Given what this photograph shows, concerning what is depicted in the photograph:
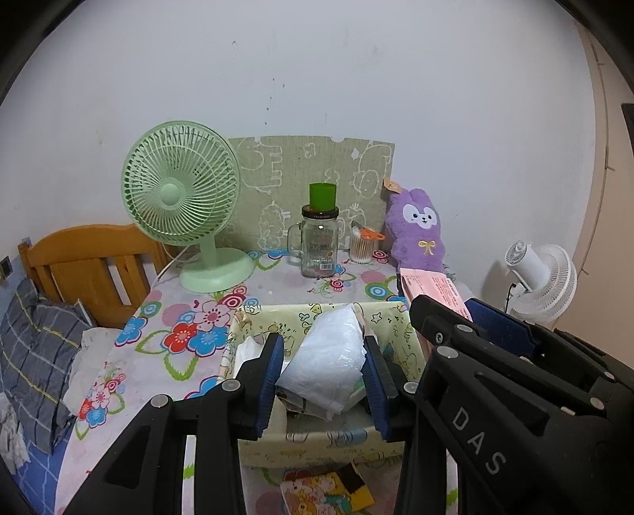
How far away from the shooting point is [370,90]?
43.0 cm

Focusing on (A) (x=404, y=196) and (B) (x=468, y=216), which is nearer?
(A) (x=404, y=196)

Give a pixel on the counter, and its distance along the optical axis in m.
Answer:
(277,285), 0.477 m

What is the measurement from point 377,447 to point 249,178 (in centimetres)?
55.6

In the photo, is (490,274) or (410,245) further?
(490,274)

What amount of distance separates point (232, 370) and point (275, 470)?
0.388ft

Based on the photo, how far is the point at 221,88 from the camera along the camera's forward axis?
15.46 inches

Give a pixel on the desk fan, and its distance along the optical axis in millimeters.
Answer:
(180, 202), 312 millimeters

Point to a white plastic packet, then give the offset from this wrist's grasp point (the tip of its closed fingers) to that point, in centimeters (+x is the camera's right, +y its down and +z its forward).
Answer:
[330,363], offset (0.5, 0.2, -3.2)

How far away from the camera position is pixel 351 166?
0.527 meters

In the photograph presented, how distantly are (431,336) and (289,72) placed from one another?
574 mm

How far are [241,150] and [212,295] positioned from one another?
32.7cm

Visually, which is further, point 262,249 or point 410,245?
point 262,249

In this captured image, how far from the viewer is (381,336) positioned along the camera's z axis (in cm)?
29.4

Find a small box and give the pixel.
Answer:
[326, 491]

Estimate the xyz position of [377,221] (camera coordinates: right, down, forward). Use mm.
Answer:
(149, -141, 603)

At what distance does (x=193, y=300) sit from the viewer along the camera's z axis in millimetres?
419

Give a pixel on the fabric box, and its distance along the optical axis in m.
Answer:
[392,329], 0.284 m

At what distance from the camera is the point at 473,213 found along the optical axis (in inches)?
23.93

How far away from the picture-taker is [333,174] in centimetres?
53.5

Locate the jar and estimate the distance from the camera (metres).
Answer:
[318,248], 0.465 metres

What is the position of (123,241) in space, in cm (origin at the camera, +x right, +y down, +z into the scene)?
(-54.2, -9.8, 51.0)

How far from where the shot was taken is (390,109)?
45.6 centimetres
